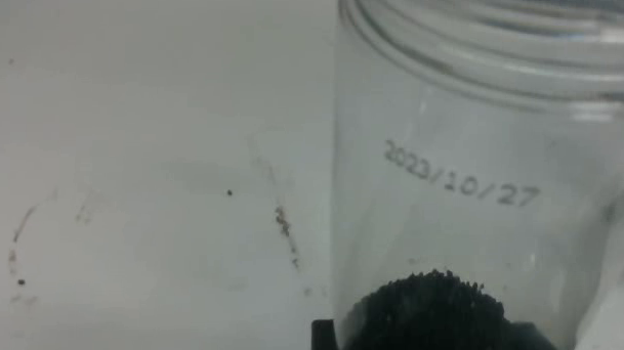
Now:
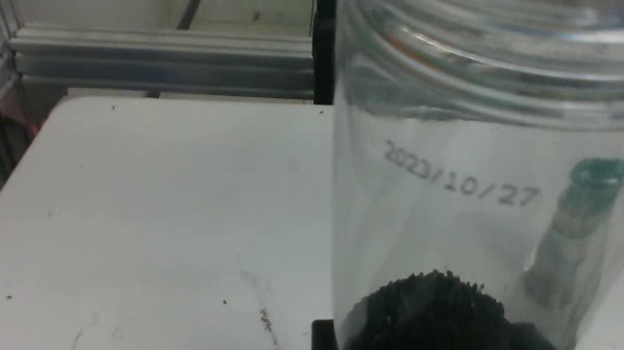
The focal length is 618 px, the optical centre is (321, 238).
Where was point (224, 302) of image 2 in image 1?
[229, 193]
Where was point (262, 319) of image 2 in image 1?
[278, 220]
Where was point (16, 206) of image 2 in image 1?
out of view
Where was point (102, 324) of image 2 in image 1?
[64, 202]
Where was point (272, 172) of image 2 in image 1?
[299, 46]
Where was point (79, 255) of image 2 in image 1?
[42, 114]
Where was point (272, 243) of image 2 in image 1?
[295, 128]
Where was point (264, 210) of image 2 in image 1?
[287, 88]
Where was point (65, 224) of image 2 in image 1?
[28, 75]
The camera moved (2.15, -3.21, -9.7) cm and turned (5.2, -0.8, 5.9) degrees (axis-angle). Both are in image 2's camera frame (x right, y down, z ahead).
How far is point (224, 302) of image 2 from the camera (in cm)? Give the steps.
In image 1: (229, 193)
Lens distortion: small
With the camera's turn undone = (229, 193) rotated by (-5.2, 0.8, -5.9) degrees = (237, 258)
Disparity in y = 258 - 302 = -44 px
Pixels from centre = 258 - 238 = 20 px
Depth = (focal length * move down - pixels from centre * move ahead) / disparity = (618 * (-3.21) - 20 * (-9.7)) / (-44) = (-1983.78 - (-194)) / (-44) = -1789.78 / (-44) = 40.7 cm
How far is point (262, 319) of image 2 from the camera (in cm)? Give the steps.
In image 1: (278, 220)
Lens distortion: small
With the camera's turn undone = (278, 220) rotated by (-5.2, 0.8, -5.9) degrees = (288, 280)
Disparity in y = 280 - 319 = -39 px
Pixels from centre = 280 - 238 = 42 px
Depth = (focal length * move down - pixels from centre * move ahead) / disparity = (618 * (-3.21) - 42 * (-9.7)) / (-39) = (-1983.78 - (-407.4)) / (-39) = -1576.38 / (-39) = 40.4 cm
